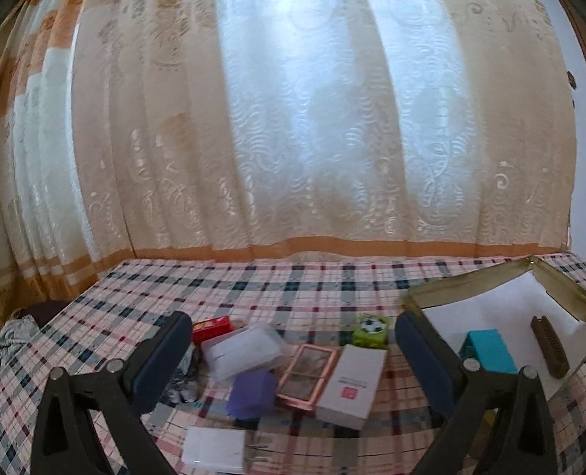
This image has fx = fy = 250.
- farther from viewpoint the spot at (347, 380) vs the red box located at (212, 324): The red box located at (212, 324)
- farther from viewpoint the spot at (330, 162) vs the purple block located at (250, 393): The spot at (330, 162)
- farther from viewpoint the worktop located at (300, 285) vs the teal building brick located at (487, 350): The worktop
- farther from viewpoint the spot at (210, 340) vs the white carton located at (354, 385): The spot at (210, 340)
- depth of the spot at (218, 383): 20 centimeters
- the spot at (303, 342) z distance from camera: 25 centimeters
